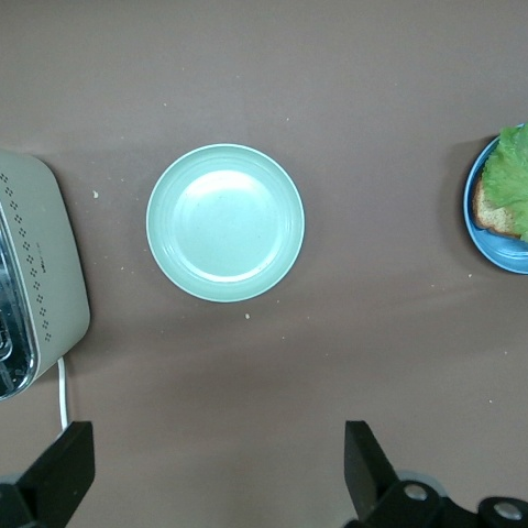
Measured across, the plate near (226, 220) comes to 19.9 cm.
